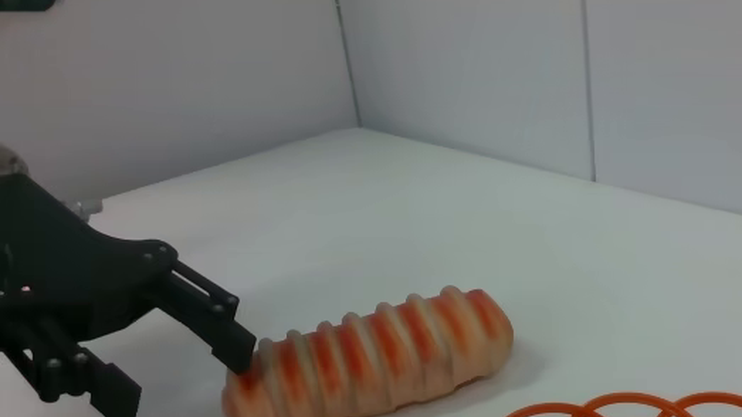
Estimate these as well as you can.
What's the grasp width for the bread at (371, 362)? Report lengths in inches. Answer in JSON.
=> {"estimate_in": 2.1}
